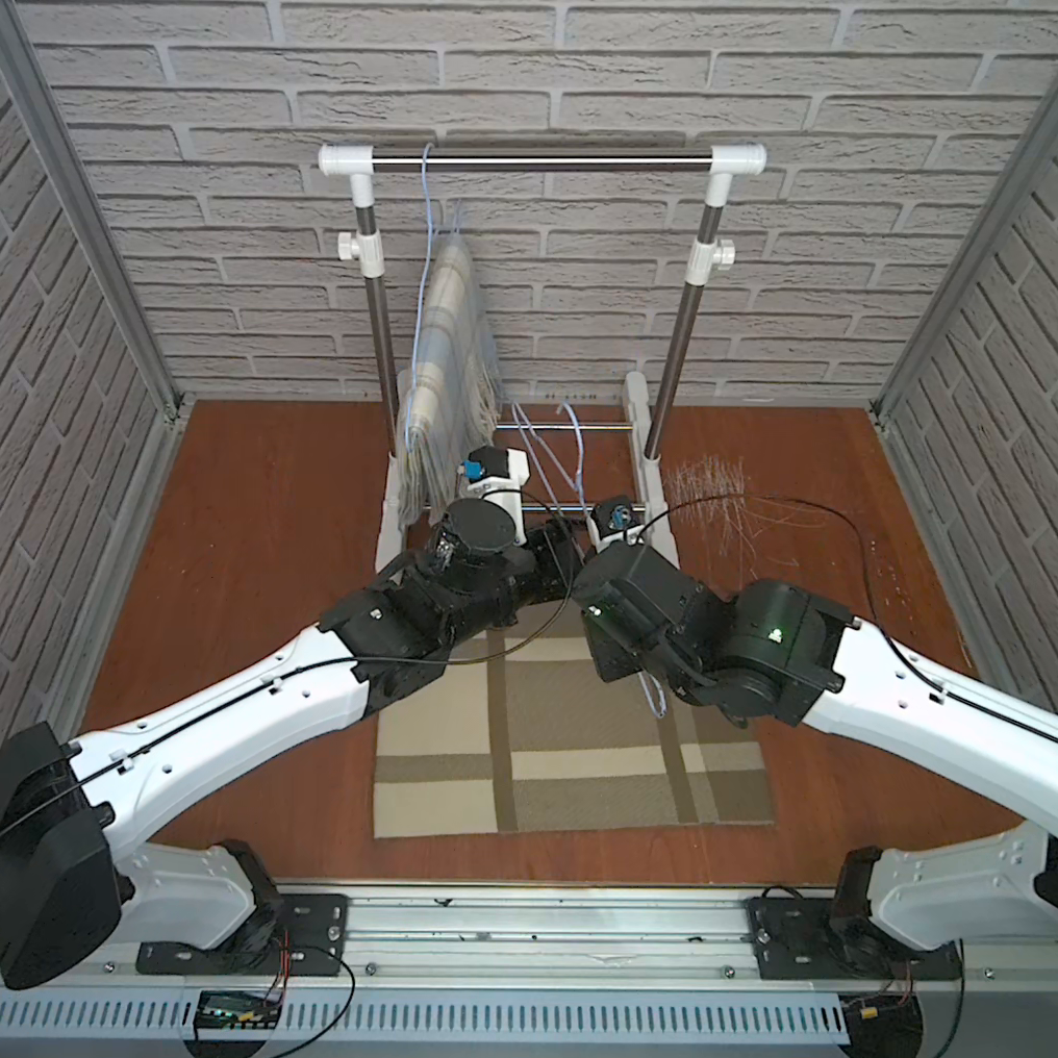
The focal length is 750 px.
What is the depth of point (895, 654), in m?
0.46
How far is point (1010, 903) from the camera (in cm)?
51.2
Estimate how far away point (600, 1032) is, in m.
0.71
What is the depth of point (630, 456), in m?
1.15
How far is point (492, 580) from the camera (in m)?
0.57
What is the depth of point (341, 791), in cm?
84.4
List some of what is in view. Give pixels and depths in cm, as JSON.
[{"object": "aluminium front rail frame", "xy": [657, 988], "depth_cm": 71.4}]
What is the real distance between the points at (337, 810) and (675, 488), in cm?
63.7
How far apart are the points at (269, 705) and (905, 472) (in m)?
1.09
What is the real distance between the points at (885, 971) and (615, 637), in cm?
42.5
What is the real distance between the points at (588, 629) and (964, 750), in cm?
27.6
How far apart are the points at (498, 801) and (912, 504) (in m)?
0.79
